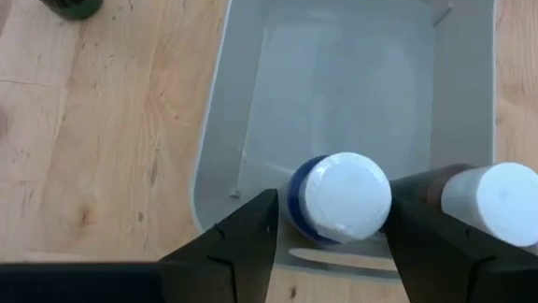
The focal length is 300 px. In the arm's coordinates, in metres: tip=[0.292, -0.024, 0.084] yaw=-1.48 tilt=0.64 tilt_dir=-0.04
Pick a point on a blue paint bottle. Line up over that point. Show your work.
Blue paint bottle: pixel (341, 198)
Spot straight below the gripper: (329, 201)
Offset right in the picture ≈ 0.000 m
Offset up in the picture ≈ -0.002 m
Picture right, in the arm's axes = (cos(yaw), sin(yaw)) = (cos(-1.48), sin(-1.48)) = (0.091, -0.996)
Picture up, in the arm's axes = (-sin(yaw), cos(yaw)) = (0.996, 0.091)
Move = offset right · picture right + offset up · picture up = 0.000 · (0.091, -0.996) + (-0.002) · (0.996, 0.091) = (-0.002, 0.000) m
Target = tip + move = (0.292, -0.024) + (-0.002, 0.000) = (0.290, -0.024) m
Distance to move = √((-0.002)² + 0.000²) = 0.002 m
Lined up before moving (within 0.02 m)? 0.002 < 0.02, so yes
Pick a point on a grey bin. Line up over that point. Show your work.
Grey bin: pixel (233, 100)
Spot straight below the gripper: (329, 201)
Offset right in the picture ≈ -0.042 m
Offset up in the picture ≈ 0.056 m
Picture right, in the arm's axes = (cos(yaw), sin(yaw)) = (cos(-1.48), sin(-1.48)) = (0.091, -0.996)
Picture up, in the arm's axes = (-sin(yaw), cos(yaw)) = (0.996, 0.091)
Move = offset right · picture right + offset up · picture up = -0.042 · (0.091, -0.996) + 0.056 · (0.996, 0.091) = (0.052, 0.047) m
Target = tip + move = (0.292, -0.024) + (0.052, 0.047) = (0.344, 0.023) m
Distance to move = √(0.052² + 0.047²) = 0.070 m
Lined up before moving (within 0.02 m)? 0.070 ≥ 0.02, so no
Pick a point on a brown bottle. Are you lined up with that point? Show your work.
Brown bottle: pixel (486, 203)
Spot straight below the gripper: (329, 201)
Offset right in the picture ≈ 0.047 m
Offset up in the picture ≈ -0.003 m
Picture right, in the arm's axes = (cos(yaw), sin(yaw)) = (cos(-1.48), sin(-1.48)) = (0.091, -0.996)
Picture up, in the arm's axes = (-sin(yaw), cos(yaw)) = (0.996, 0.091)
Move = offset right · picture right + offset up · picture up = 0.047 · (0.091, -0.996) + (-0.003) · (0.996, 0.091) = (0.001, -0.047) m
Target = tip + move = (0.292, -0.024) + (0.001, -0.047) = (0.293, -0.071) m
Distance to move = √(0.001² + (-0.047)²) = 0.047 m
Lined up (within 0.02 m)? 0.047 ≥ 0.02, so no
